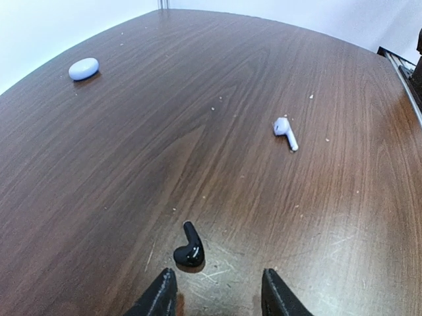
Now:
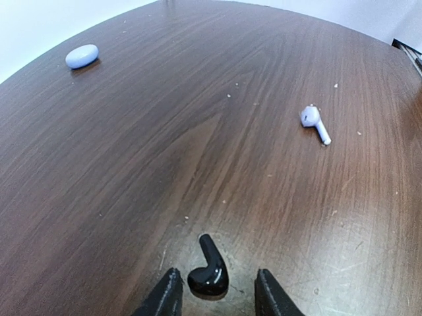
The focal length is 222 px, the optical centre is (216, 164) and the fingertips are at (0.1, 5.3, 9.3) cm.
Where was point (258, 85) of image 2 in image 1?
[239, 99]
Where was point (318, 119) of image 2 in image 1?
[288, 128]
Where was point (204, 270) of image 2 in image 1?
[185, 248]
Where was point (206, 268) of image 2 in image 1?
[187, 246]
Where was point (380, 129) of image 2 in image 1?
[348, 135]
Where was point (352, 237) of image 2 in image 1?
[310, 228]
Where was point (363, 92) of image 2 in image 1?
[337, 101]
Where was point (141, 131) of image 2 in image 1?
[138, 140]
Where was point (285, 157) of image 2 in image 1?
[256, 161]
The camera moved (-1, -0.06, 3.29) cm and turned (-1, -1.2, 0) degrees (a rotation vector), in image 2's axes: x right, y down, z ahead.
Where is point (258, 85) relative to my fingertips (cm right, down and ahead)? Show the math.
Match in image 1: (239, 99)
Lens distortion: too large to triangulate
Depth ≈ 20.0 cm
Right of the camera ≈ 4.0 cm
Down from the camera ≈ -7.5 cm
Offset = (right, down, depth) - fingertips = (4.0, -7.5, 20.0) - (0.1, 5.3, 9.3) = (3.9, -12.8, 10.7) cm
Between the fingers? no
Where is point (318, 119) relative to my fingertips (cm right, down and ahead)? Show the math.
Match in image 1: (288, 128)
Lens distortion: too large to triangulate
Depth ≈ 15.8 cm
Right of the camera ≈ 7.9 cm
Down from the camera ≈ -3.5 cm
Offset = (right, down, depth) - fingertips = (7.9, -3.5, 15.8) - (0.1, 5.3, 9.3) = (7.8, -8.8, 6.5) cm
Between the fingers? no
